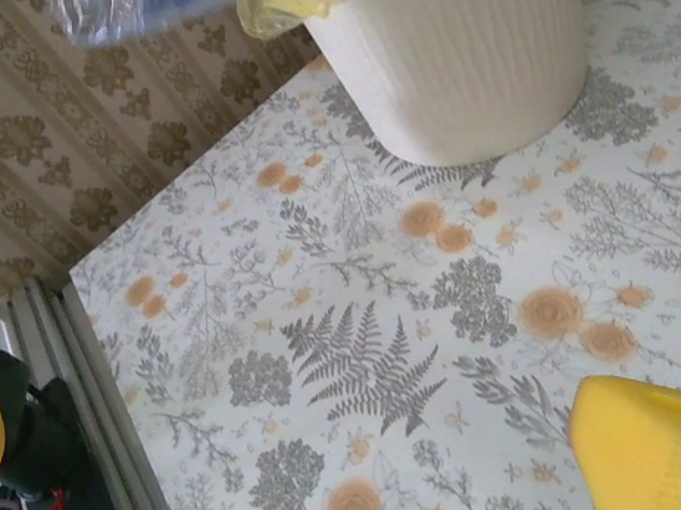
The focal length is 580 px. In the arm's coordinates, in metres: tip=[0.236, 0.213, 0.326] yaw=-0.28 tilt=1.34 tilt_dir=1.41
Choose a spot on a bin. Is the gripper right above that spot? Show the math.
Bin: at (452, 30)
Spot straight below the gripper: below the picture
Error right in the picture ≈ 0.074 m
Error up in the picture ≈ 0.361 m
Picture right, in the arm's axes = (cos(yaw), sin(yaw)) = (cos(-0.28), sin(-0.28)) = (0.961, -0.276)
Picture up, in the arm's axes = (-sin(yaw), cos(yaw)) = (0.276, 0.961)
Move = error right × picture right + error up × picture up = 0.074 × (0.961, -0.276) + 0.361 × (0.276, 0.961) = (0.171, 0.326) m
Target = tip + move = (0.236, 0.213) + (0.171, 0.326) = (0.407, 0.539) m
Length of the move = √(0.171² + 0.326²) = 0.368 m
Lined up (within 0.02 m)? 0.368 ≥ 0.02, so no
